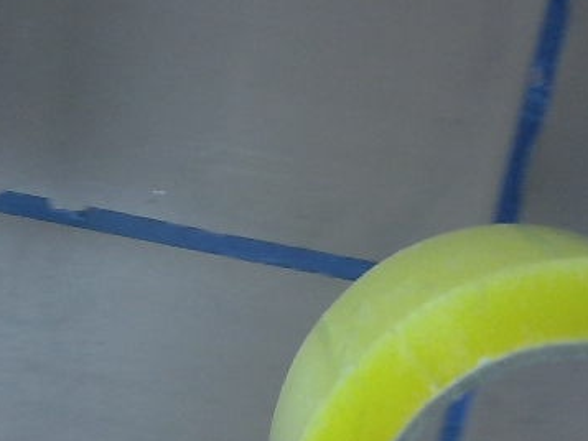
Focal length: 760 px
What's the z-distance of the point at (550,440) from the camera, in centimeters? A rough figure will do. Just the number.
34

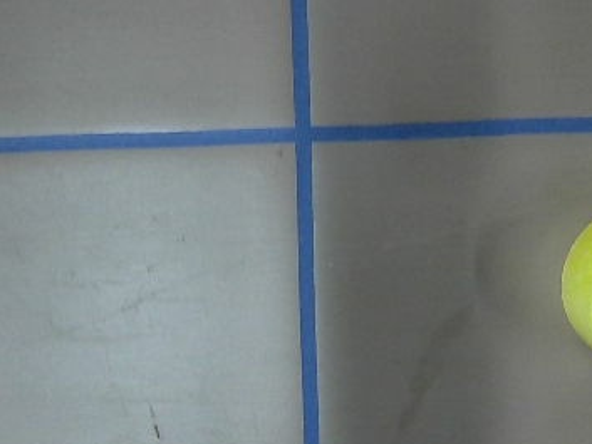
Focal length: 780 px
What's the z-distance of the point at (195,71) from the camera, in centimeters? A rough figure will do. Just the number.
48

